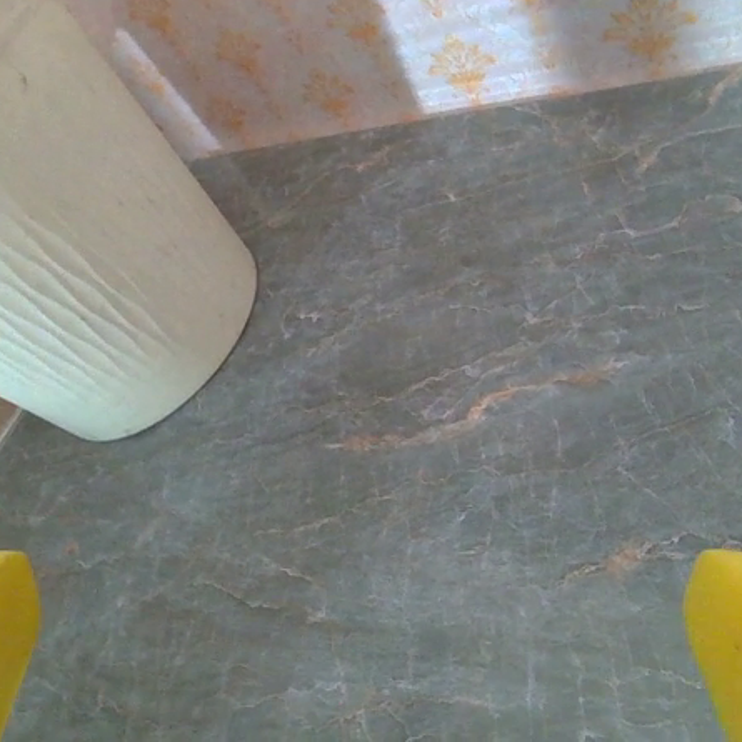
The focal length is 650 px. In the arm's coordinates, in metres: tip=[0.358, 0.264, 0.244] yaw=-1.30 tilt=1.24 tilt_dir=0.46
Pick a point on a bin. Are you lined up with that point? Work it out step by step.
Bin: pixel (69, 275)
Going straight down, the gripper lands: below the image
Error right in the image ≈ -0.239 m
Error up in the image ≈ 0.257 m
Image right, in the arm's axes = (cos(yaw), sin(yaw)) = (cos(-1.30), sin(-1.30)) = (0.267, -0.964)
Image up, in the arm's axes = (-sin(yaw), cos(yaw)) = (0.964, 0.267)
Move = error right * image right + error up * image up = -0.239 * (0.267, -0.964) + 0.257 * (0.964, 0.267) = (0.184, 0.299) m
Target = tip + move = (0.358, 0.264) + (0.184, 0.299) = (0.542, 0.563) m
Length of the move = sqrt(0.184^2 + 0.299^2) = 0.351 m
Lined up (within 0.02 m)? 0.351 >= 0.02, so no
